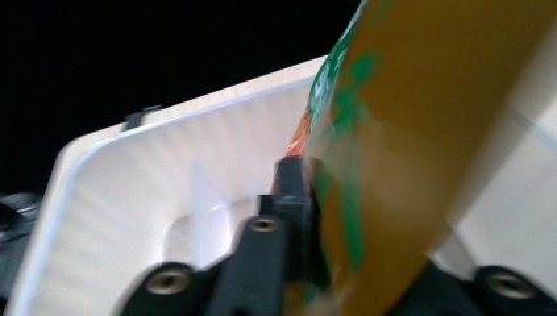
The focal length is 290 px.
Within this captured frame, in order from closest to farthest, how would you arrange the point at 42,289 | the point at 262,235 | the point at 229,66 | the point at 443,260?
the point at 262,235 < the point at 42,289 < the point at 443,260 < the point at 229,66

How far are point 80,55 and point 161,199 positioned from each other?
75.4cm

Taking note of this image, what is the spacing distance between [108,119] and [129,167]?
0.86 metres

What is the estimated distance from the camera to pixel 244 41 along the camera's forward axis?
823mm

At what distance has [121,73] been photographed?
2.647 feet

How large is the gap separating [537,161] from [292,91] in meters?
0.13

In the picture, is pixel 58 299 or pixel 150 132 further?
pixel 150 132

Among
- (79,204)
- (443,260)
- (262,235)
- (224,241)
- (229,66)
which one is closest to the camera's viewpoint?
(262,235)

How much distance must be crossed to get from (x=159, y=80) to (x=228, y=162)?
0.76 m

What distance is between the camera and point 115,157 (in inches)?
7.01

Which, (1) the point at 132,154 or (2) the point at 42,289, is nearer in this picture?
(2) the point at 42,289

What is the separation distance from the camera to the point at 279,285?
2.13 inches

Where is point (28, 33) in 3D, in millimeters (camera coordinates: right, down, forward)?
(-608, -303, 690)

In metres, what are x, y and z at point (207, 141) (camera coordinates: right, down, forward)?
(-0.047, -0.011, 0.190)

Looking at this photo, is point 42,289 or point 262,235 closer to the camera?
point 262,235

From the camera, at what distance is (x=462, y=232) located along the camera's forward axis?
0.634 feet

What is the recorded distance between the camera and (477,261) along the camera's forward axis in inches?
7.10

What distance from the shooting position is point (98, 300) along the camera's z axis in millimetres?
153

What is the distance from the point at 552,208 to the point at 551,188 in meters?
0.01

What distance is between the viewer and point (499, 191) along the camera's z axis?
180 millimetres

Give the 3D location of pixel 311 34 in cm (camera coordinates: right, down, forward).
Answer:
(9.8, -36.9, 85.6)

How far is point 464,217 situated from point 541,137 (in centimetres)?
8.1

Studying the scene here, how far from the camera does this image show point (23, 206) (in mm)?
1143
